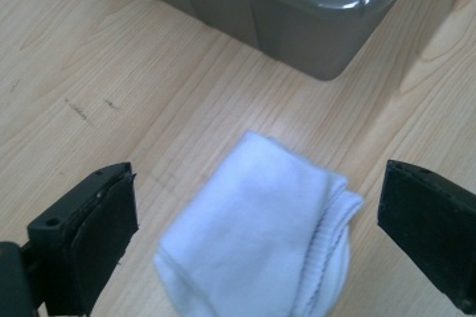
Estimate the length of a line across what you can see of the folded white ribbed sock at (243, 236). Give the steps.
True span ≈ 8.7 cm
Edge pixels: (186, 207), (341, 287)
Span in pixels = √((341 − 186)² + (287 − 207)²) = 174 px
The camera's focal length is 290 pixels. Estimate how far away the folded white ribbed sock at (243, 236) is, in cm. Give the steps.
Depth = focal length × true span ÷ span in pixels = 290 × 8.7 ÷ 174 = 14.5 cm
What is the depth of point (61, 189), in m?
0.208
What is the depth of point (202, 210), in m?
0.154
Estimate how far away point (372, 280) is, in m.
0.155
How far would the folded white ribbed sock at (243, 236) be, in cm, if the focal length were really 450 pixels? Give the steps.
Depth = focal length × true span ÷ span in pixels = 450 × 8.7 ÷ 174 = 22.5 cm
